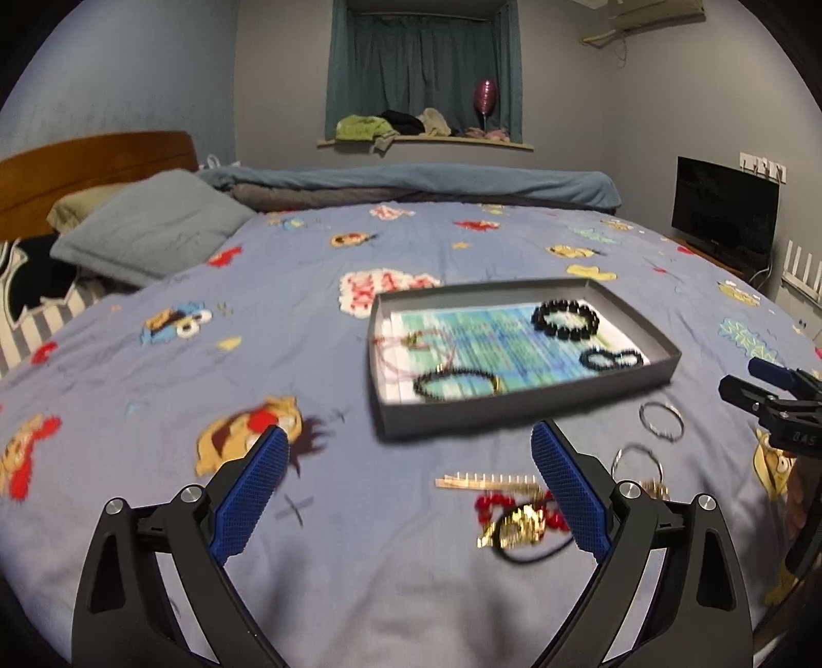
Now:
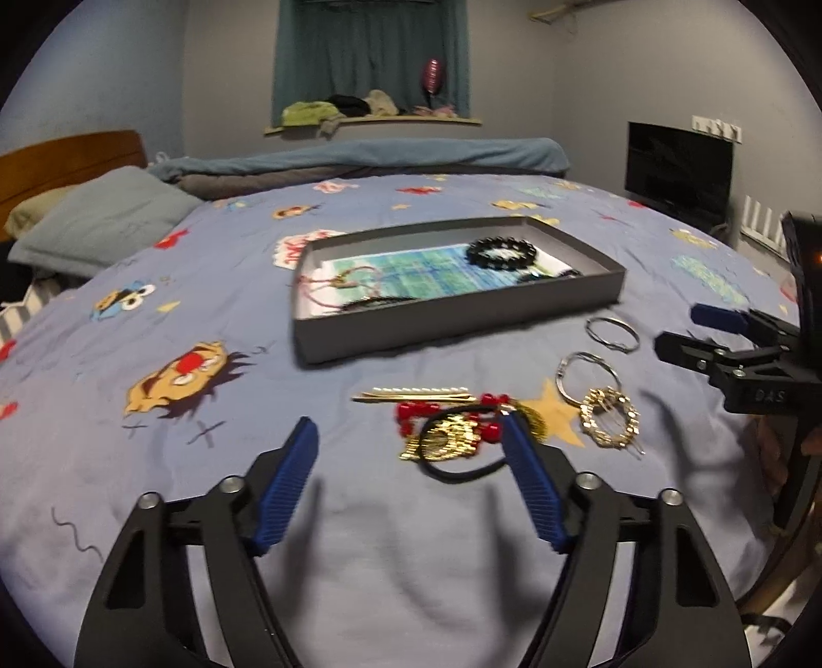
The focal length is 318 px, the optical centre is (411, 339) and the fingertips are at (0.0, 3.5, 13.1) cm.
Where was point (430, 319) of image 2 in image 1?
[507, 407]
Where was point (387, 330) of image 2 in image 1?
[465, 414]
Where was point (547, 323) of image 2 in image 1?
[607, 407]
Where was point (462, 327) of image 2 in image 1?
[532, 411]
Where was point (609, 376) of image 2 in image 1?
[655, 469]
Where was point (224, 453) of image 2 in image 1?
[315, 534]
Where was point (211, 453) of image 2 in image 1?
[302, 532]
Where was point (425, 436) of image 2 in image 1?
[500, 526]
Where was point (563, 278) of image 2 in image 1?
[625, 363]
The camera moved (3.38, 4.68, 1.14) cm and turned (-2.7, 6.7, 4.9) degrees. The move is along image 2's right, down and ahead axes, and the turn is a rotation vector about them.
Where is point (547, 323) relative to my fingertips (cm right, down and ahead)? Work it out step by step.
Match in image 1: (607, 407)
Lens distortion: too large to triangulate
Estimated depth ≈ 23.4 cm
Right of the camera ≈ 10.8 cm
Down from the camera ≈ -1.3 cm
Offset = (right, down, depth) - fingertips = (10.8, -1.3, 23.4) - (0.0, 3.5, 13.1) = (10.8, -4.8, 10.3) cm
Between the fingers? no
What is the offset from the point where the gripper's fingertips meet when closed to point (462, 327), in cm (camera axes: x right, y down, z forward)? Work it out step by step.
Match in image 1: (532, 411)
Lens distortion: too large to triangulate
Estimated depth ≈ 22.5 cm
Right of the camera = (x - centre x) · depth / focal length = (462 - 411) · 22.5 / 318 = 3.6 cm
Down from the camera = (y - centre y) · depth / focal length = (327 - 339) · 22.5 / 318 = -0.8 cm
Offset = (right, down, depth) - fingertips = (3.6, -0.8, 22.5) - (0.0, 3.5, 13.1) = (3.6, -4.3, 9.4) cm
Between the fingers? no
